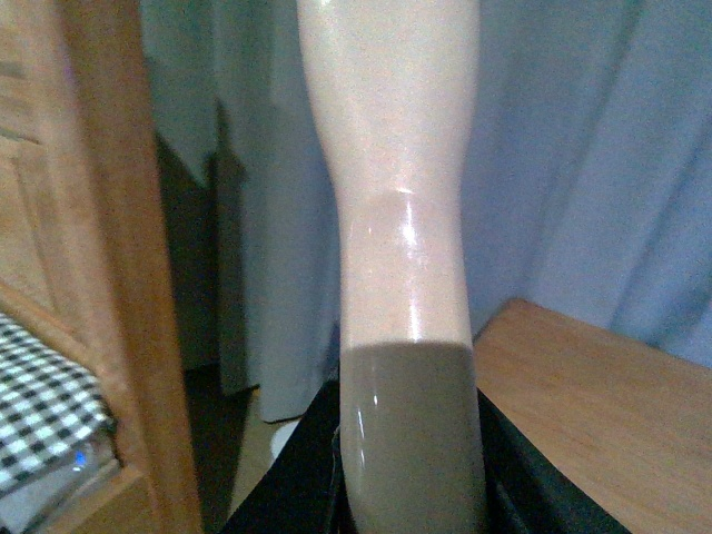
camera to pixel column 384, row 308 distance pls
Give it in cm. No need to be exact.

7cm.

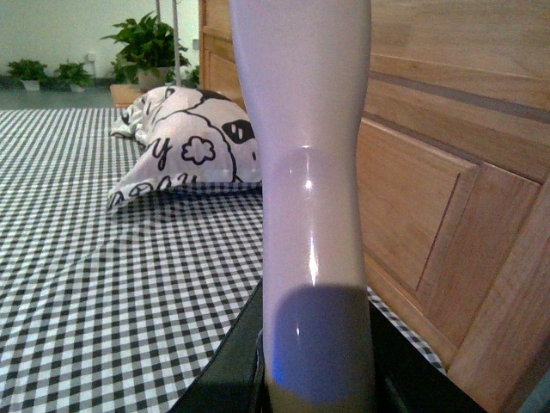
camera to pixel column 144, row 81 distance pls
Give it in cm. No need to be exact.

147cm.

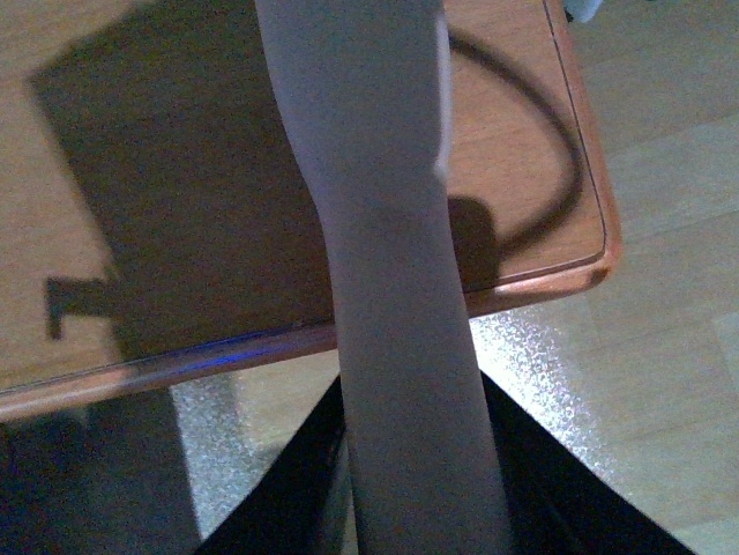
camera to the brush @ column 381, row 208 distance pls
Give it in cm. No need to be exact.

9cm.

